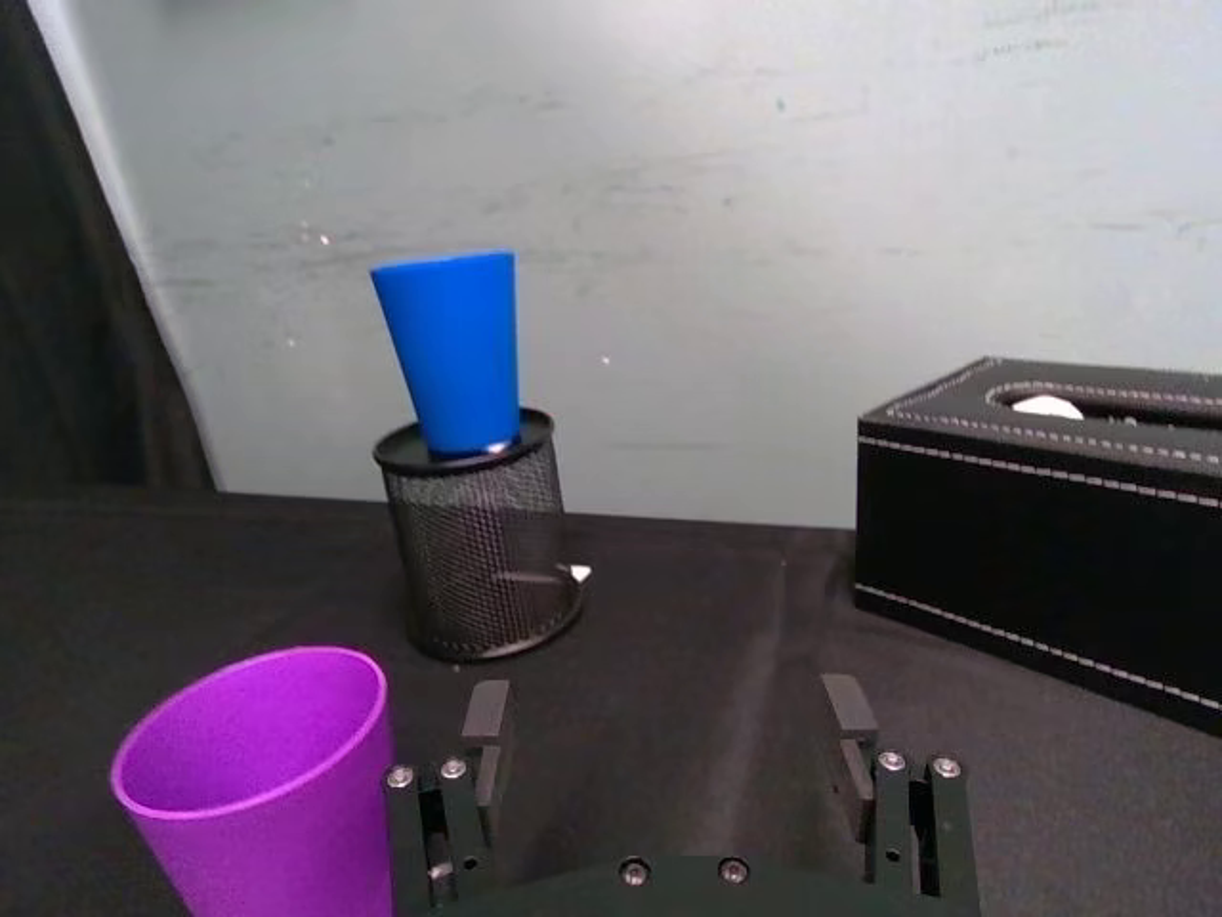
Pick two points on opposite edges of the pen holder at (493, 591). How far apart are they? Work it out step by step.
Real span ≈ 7.6 cm
Edges: (399, 551), (562, 521)
Apparent span = √((562 − 399)² + (551 − 521)²) = 166 px
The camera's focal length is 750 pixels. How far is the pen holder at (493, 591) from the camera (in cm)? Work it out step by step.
Depth = focal length × real span ÷ apparent span = 750 × 7.6 ÷ 166 = 34.3 cm
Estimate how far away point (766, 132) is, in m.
0.624
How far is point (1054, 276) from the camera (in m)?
0.583
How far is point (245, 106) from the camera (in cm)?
81.4
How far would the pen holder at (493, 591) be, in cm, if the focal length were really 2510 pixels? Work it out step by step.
Depth = focal length × real span ÷ apparent span = 2510 × 7.6 ÷ 166 = 114.9 cm
